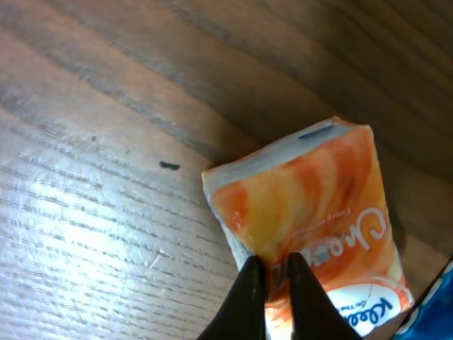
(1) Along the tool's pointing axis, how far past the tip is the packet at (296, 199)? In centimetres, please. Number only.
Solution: 0.6
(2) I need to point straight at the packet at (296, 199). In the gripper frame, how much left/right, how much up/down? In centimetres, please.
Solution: right 0.9, up 2.6
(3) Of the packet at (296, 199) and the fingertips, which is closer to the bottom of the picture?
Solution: the fingertips
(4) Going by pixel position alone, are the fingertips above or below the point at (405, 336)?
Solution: above
